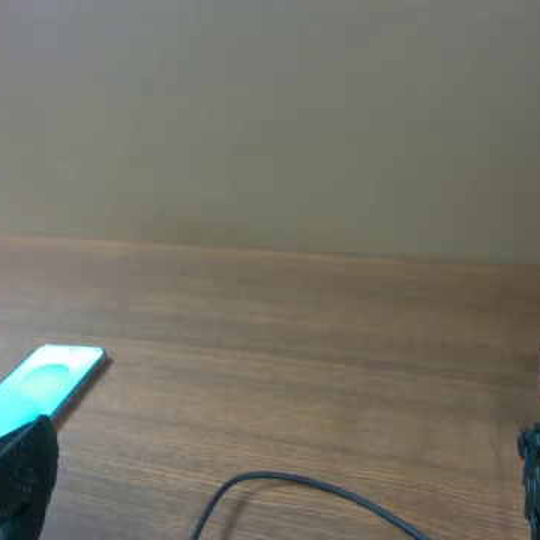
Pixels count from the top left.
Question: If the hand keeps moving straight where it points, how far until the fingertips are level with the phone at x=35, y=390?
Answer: 24.0 cm

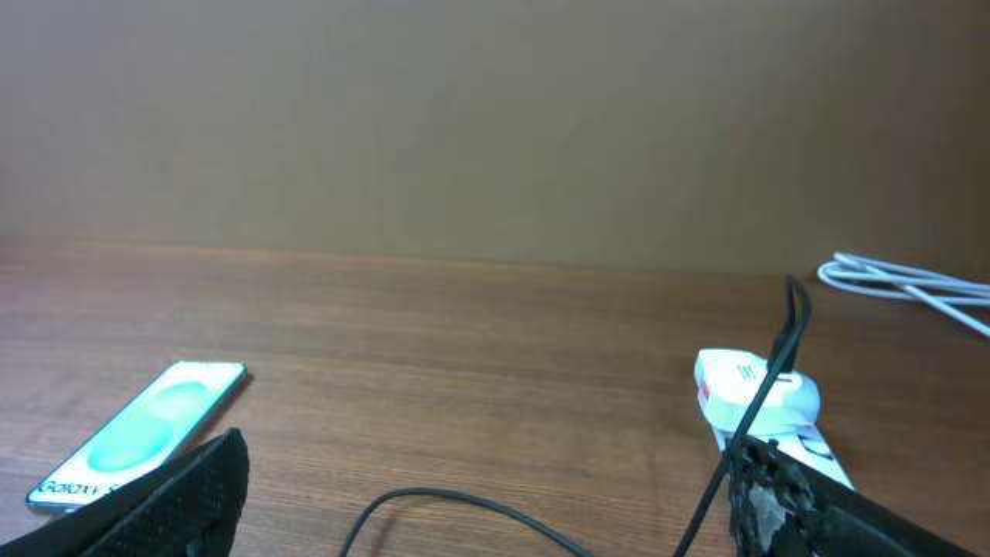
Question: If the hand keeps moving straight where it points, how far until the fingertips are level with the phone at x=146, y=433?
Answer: 19.9 cm

